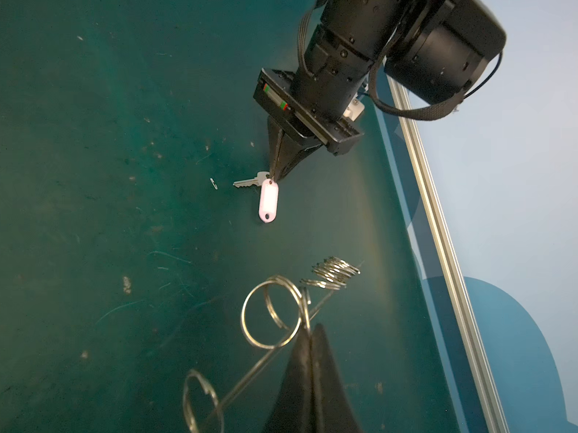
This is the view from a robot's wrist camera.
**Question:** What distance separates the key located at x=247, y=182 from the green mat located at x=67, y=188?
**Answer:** Roughly 15.0 centimeters

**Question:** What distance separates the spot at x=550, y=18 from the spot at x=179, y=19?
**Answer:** Roughly 66.1 centimeters

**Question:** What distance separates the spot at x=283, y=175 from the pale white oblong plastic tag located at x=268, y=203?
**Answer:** Roughly 3.5 centimeters

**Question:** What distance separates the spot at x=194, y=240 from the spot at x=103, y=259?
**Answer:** Roughly 6.6 centimeters

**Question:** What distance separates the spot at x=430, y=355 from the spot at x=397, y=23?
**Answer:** Roughly 57.1 centimeters

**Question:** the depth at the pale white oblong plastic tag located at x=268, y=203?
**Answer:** Roughly 28.8 centimeters

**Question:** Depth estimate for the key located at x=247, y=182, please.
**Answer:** Roughly 28.6 centimeters

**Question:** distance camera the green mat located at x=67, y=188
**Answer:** Roughly 18.1 centimeters

